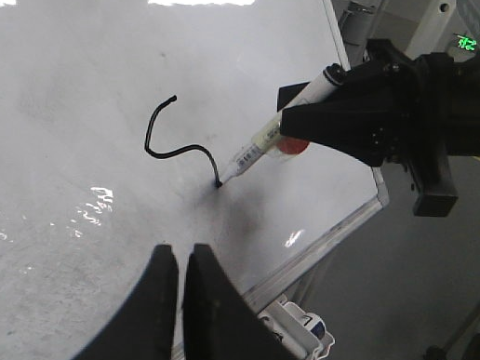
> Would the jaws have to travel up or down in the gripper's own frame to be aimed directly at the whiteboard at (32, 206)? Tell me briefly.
It's down in the gripper's frame.
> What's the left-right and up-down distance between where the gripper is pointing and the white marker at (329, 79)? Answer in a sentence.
Move 10 centimetres right and 1 centimetre up to align with the white marker at (329, 79).
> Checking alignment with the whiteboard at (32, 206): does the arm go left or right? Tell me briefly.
For the whiteboard at (32, 206), it's left.
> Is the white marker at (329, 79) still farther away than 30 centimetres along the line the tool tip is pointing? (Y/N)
N.
